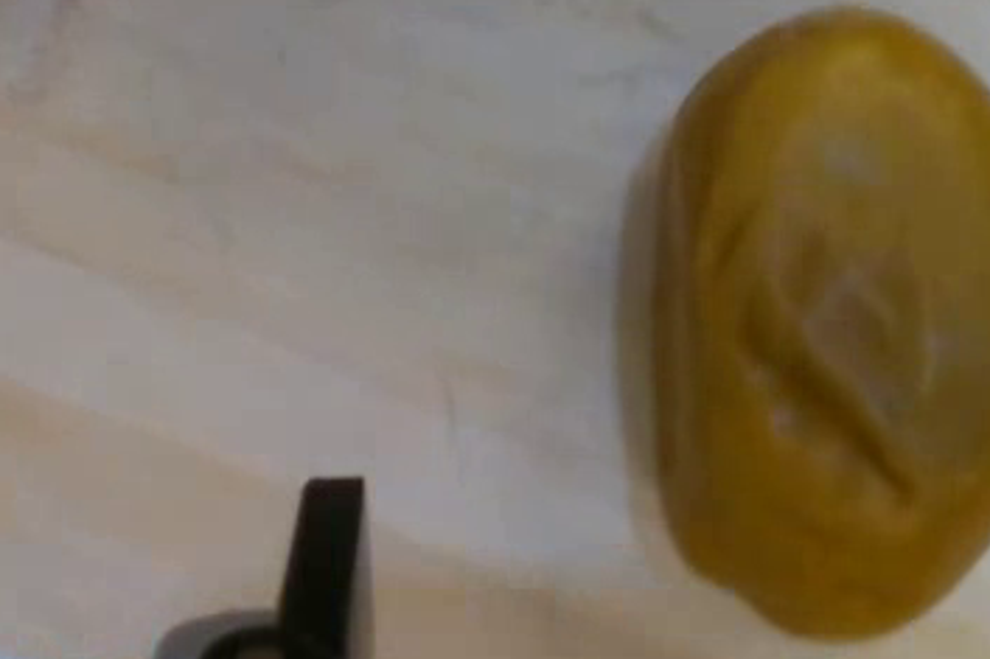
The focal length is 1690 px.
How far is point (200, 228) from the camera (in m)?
0.31
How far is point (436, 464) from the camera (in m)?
0.29
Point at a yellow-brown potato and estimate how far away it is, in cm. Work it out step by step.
Position in the image: (842, 307)
Endpoints: (841, 9), (841, 635)
Apparent size = 635 - 9 = 626 px
True size ≈ 9.3 cm
Depth = focal length * true size / apparent size = 1690 * 9.3 / 626 = 25.1 cm
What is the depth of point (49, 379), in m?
0.31
